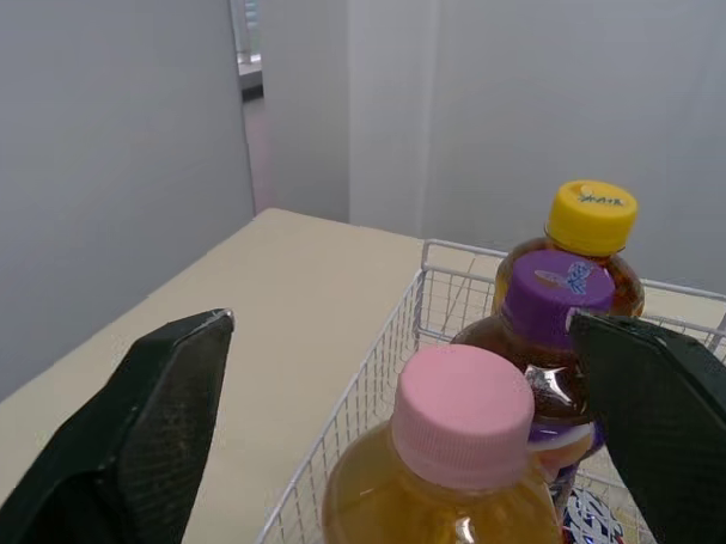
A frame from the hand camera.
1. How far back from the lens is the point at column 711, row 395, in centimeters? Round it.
roughly 6 centimeters
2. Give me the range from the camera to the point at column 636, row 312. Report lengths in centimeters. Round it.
roughly 16 centimeters
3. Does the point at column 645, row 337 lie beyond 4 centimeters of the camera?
yes
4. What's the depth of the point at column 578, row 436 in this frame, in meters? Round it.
roughly 0.14 meters
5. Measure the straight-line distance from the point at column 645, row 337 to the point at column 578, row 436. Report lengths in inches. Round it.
roughly 3 inches
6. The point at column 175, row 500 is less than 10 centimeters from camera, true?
yes
